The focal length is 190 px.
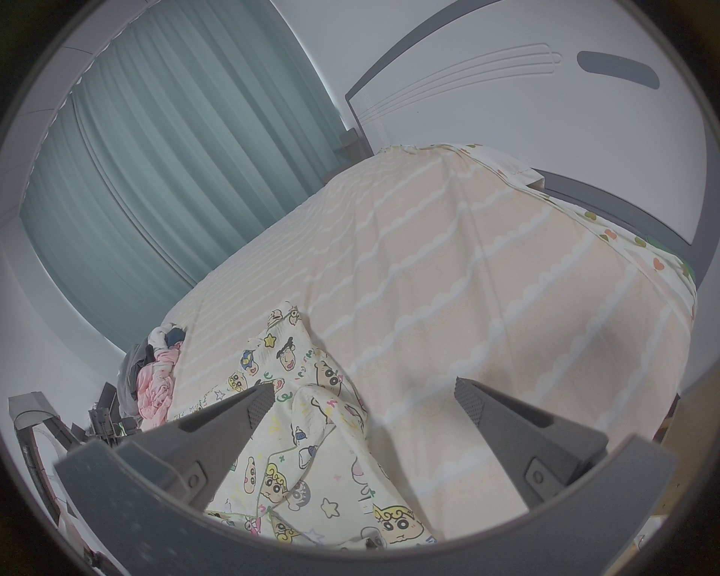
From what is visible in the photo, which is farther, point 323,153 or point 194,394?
point 323,153

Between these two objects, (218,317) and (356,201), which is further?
(218,317)

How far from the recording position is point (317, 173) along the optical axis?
1.36 m

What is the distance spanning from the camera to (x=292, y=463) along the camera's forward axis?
0.586 feet

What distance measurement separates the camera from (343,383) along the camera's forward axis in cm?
22.8

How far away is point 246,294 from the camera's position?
22.59 inches

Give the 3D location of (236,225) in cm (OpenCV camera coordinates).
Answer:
(-93.5, -47.4, 128.8)

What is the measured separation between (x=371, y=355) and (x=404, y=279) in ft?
0.36

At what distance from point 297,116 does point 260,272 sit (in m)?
1.25

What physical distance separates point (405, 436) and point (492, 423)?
0.433 feet

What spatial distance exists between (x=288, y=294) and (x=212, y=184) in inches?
51.79

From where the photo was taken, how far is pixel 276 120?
1029 millimetres

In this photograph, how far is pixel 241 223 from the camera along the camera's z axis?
4.245ft

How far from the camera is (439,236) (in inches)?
10.53

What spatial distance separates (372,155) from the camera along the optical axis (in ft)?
3.46

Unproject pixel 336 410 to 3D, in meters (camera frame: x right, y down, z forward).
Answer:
(-0.023, 0.123, 0.175)

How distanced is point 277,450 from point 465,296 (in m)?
0.31

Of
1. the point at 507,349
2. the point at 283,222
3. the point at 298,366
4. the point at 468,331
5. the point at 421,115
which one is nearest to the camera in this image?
the point at 507,349

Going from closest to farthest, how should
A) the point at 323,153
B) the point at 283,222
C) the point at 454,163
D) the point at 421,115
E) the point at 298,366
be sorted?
1. the point at 298,366
2. the point at 454,163
3. the point at 421,115
4. the point at 283,222
5. the point at 323,153

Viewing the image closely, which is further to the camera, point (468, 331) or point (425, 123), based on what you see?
point (425, 123)

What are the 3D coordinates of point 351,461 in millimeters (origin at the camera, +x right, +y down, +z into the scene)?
(-8, 180, 161)

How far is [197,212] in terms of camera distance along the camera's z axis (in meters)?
1.12

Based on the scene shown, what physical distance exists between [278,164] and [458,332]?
59.92 inches
